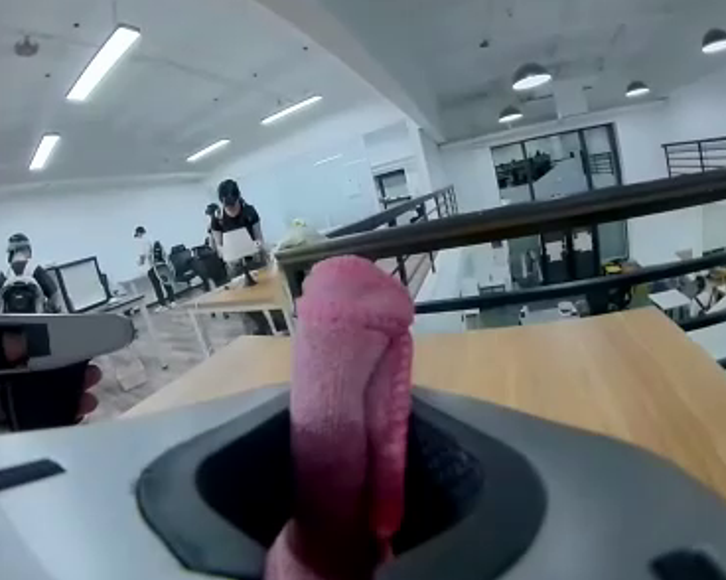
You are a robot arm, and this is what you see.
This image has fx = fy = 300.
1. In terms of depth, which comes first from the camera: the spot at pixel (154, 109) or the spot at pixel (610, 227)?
the spot at pixel (154, 109)
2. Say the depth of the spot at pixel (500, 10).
approximately 2.76 m
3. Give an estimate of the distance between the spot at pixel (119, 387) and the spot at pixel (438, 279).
approximately 3.34 m
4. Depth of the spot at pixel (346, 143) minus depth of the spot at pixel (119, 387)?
approximately 2.72 m
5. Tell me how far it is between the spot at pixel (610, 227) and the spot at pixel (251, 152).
approximately 8.02 m
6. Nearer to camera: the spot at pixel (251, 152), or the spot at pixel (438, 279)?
the spot at pixel (438, 279)
